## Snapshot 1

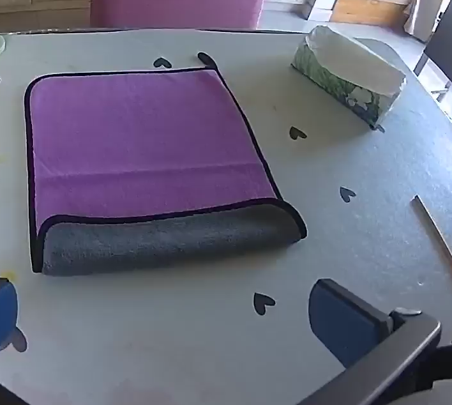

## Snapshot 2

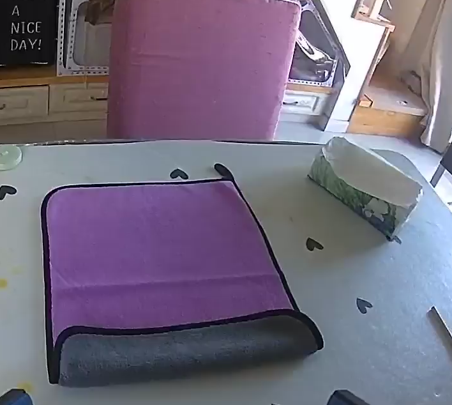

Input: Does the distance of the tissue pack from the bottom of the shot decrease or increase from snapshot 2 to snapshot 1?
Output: Increase.
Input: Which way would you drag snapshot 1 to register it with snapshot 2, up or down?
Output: Down.
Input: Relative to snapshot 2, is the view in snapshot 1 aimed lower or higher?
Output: Lower.
